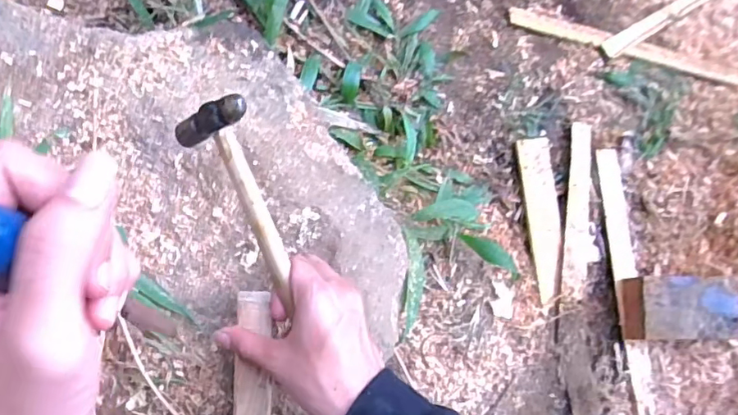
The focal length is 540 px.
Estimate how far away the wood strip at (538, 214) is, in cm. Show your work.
Edge pixels: (529, 138), (553, 303)
True size ≈ 22.3 cm
Apparent size = sqrt((553 - 529)^2 + (303 - 138)^2) = 167 px
Distance from the camera = focal length * true size / apparent size = 540 * 22.3 / 167 = 72.1 cm
